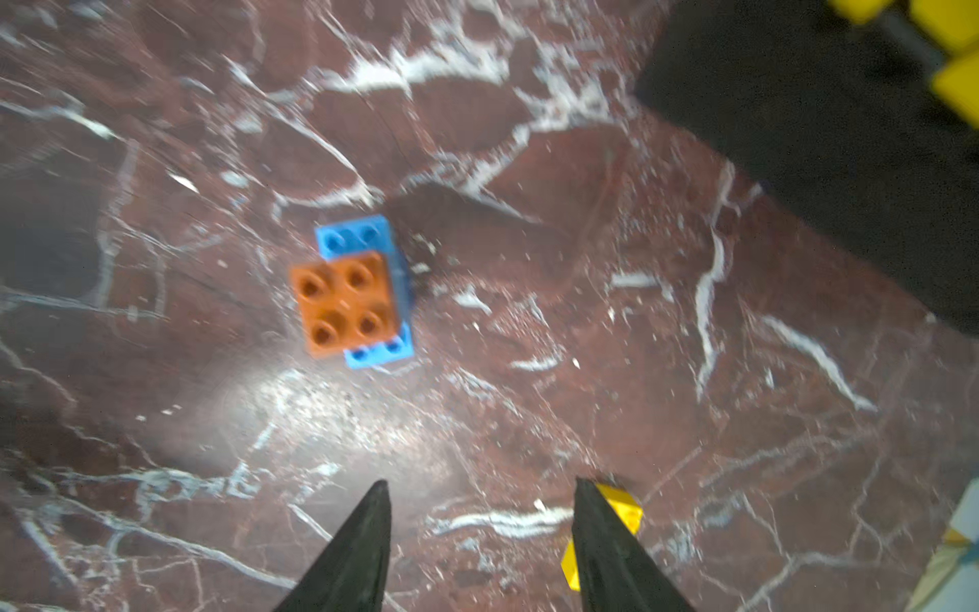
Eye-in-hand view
how far forward along the gripper's axis is the orange brick seen at <344, 296> relative to the finger tips
Answer in centimeters.
4.9

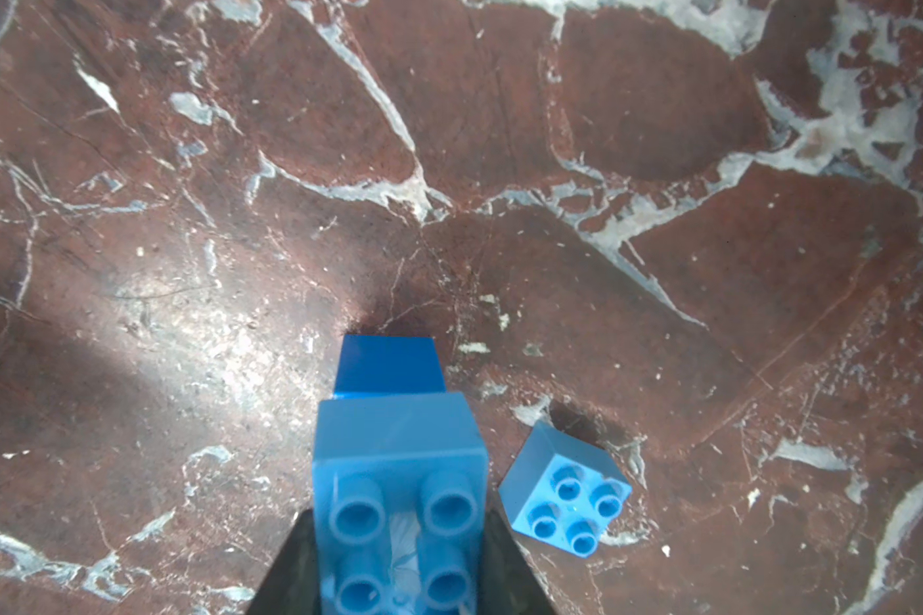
how far forward along the gripper's axis is the blue brick seen at <566, 487> relative to the finger tips
Answer in centimeters.
4.7

